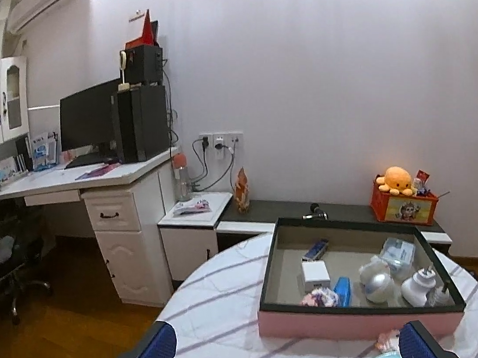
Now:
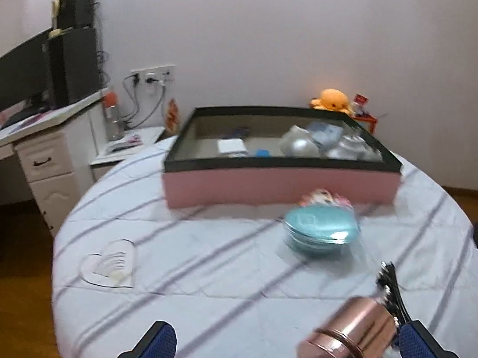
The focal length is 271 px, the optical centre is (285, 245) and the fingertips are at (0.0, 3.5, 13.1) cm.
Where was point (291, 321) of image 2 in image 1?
out of view
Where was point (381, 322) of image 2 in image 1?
out of view
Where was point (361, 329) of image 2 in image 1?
out of view
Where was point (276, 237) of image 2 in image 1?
out of view
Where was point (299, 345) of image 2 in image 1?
out of view
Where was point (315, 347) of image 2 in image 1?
out of view
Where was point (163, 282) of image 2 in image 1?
out of view
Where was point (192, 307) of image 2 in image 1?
out of view
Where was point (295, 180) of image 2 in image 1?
[374, 324]
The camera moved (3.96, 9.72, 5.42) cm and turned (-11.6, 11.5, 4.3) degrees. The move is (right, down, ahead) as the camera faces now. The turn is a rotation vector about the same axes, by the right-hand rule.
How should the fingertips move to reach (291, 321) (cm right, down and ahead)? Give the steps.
Same point in image 1: out of view, so can't triangulate
Depth ≈ 19.6 cm
Right of the camera ≈ 0.5 cm
Down from the camera ≈ 5.7 cm
From the fingertips = (right, down, depth) - fingertips = (0.5, 5.7, 19.6) - (0.0, 3.5, 13.1) = (0.5, 2.2, 6.5) cm
Between the fingers? no
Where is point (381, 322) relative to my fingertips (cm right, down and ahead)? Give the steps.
Same point in image 1: out of view, so can't triangulate
Depth ≈ 15.6 cm
Right of the camera ≈ 6.0 cm
Down from the camera ≈ 4.8 cm
From the fingertips = (right, down, depth) - fingertips = (6.0, 4.8, 15.6) - (0.0, 3.5, 13.1) = (6.0, 1.3, 2.5) cm
Between the fingers? no
